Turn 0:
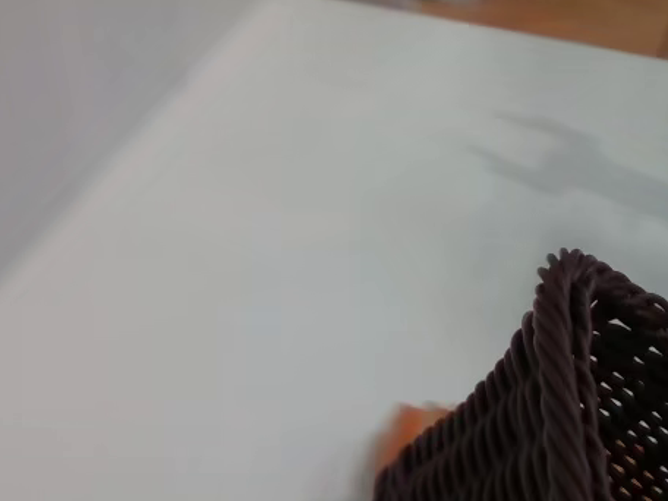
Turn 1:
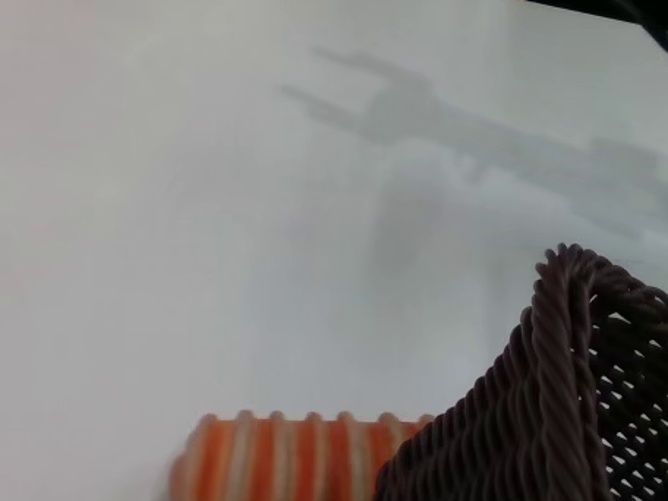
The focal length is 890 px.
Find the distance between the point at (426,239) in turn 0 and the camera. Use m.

0.626 m

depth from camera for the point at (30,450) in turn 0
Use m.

0.473 m

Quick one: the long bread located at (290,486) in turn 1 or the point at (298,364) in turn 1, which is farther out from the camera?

the point at (298,364) in turn 1

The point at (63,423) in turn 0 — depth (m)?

0.487 m

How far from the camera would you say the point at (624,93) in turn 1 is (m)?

0.676 m

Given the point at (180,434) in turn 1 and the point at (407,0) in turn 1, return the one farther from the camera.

the point at (407,0) in turn 1

